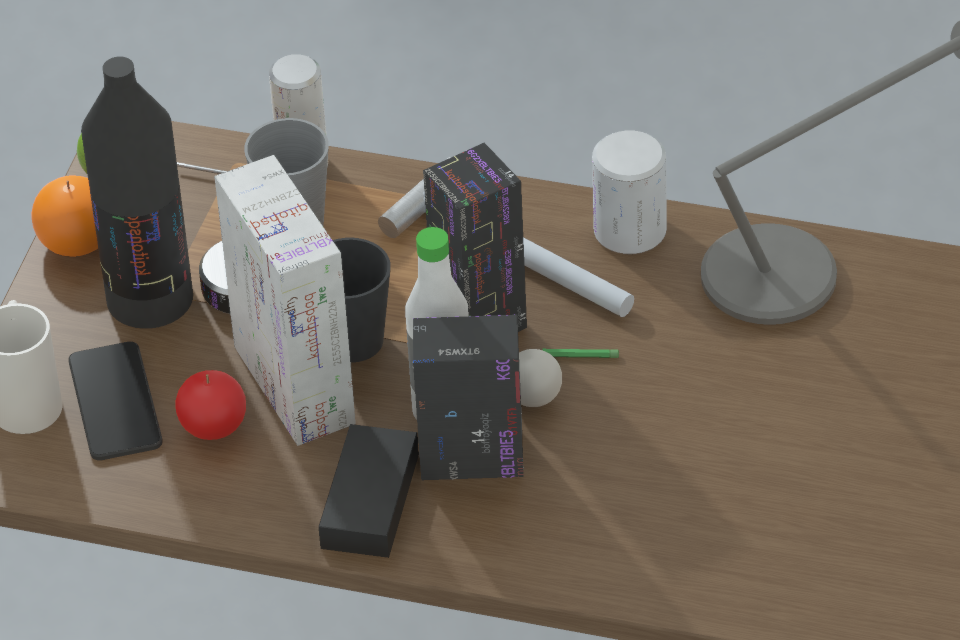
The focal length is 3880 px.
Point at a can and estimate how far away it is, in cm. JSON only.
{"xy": [629, 192], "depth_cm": 387.1}
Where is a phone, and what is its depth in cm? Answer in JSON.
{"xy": [115, 401], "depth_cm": 380.8}
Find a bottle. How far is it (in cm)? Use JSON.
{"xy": [136, 202], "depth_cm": 376.4}
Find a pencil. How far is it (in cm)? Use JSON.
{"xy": [583, 353], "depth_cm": 383.3}
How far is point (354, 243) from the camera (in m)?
3.822
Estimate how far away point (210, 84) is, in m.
5.398
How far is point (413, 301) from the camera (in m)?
3.679
